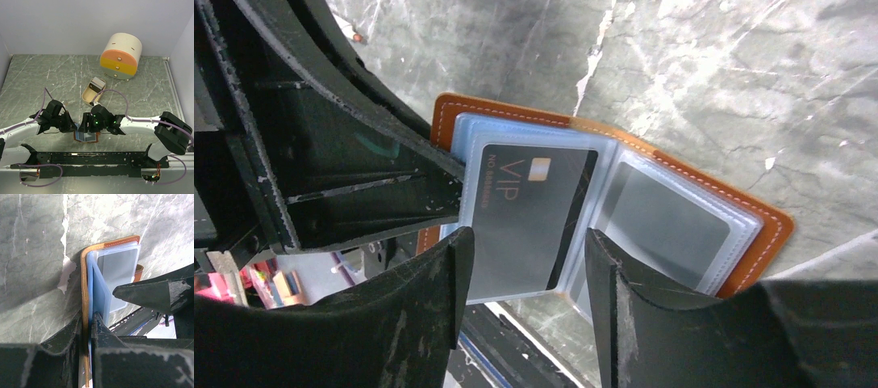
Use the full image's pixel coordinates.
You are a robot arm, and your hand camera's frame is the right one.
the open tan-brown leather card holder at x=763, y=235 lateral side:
right
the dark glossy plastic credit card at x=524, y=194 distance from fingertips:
2 centimeters
